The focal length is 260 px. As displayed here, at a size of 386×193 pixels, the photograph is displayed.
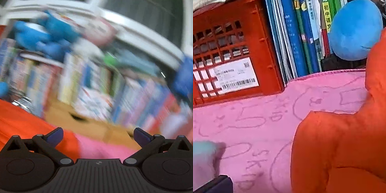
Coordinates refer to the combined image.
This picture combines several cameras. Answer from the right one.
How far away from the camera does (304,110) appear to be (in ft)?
0.93

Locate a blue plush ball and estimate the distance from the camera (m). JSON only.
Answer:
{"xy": [356, 28], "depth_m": 0.278}

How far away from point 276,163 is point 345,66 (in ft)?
0.57

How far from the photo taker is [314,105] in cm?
28.5

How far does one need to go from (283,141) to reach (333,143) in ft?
0.34

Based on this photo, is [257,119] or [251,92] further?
[251,92]

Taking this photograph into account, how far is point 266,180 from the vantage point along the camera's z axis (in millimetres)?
197

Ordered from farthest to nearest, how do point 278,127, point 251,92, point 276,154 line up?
point 251,92, point 278,127, point 276,154

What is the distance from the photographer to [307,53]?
341 millimetres

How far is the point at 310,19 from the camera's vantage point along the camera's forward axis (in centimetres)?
31.9

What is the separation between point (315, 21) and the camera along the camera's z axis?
1.050ft

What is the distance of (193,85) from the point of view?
0.38 meters

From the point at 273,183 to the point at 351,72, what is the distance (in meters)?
0.19

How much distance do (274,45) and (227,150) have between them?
148mm

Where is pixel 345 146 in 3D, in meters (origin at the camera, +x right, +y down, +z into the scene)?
(0.031, 0.028, 0.141)

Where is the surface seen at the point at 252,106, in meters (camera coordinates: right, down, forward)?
(-0.048, 0.012, 0.329)

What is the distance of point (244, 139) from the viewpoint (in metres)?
0.26

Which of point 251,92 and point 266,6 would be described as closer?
point 266,6
